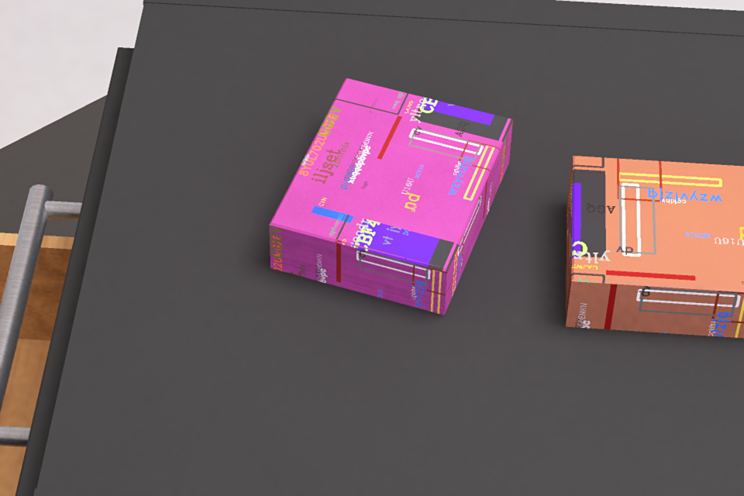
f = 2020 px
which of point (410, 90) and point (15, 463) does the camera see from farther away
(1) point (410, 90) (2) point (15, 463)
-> 2
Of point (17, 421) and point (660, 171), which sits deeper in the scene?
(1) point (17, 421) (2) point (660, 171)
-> 1
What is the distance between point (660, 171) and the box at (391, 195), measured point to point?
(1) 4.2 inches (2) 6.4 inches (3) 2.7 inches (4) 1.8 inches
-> 1
